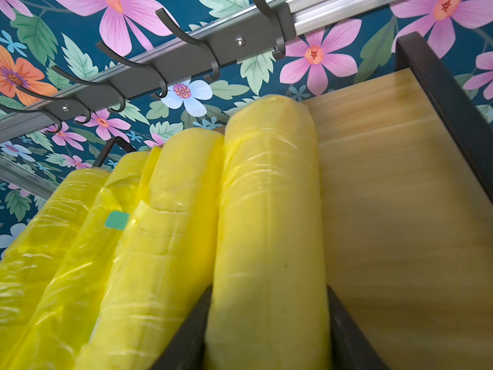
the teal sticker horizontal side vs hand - Left
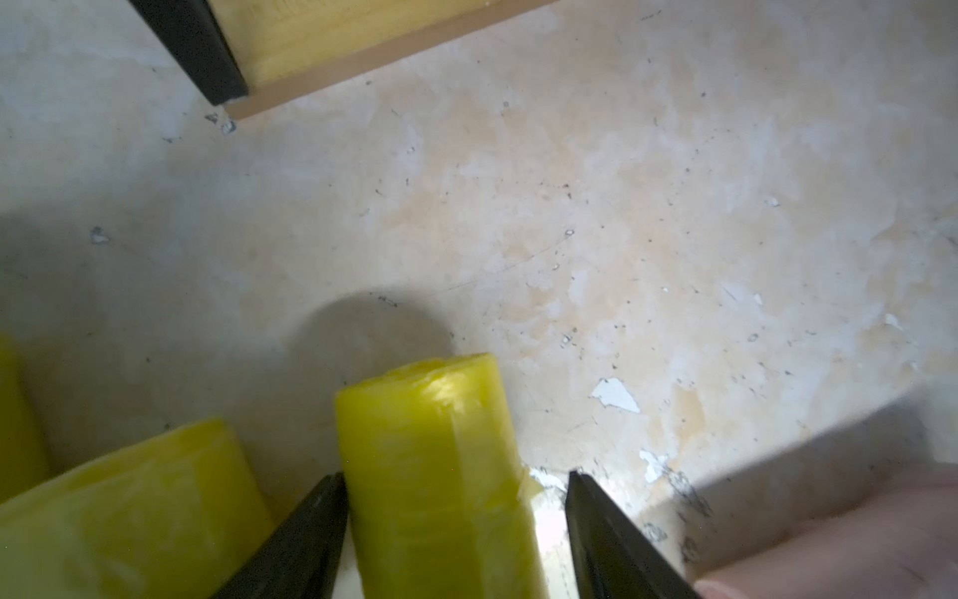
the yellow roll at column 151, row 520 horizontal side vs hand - Left
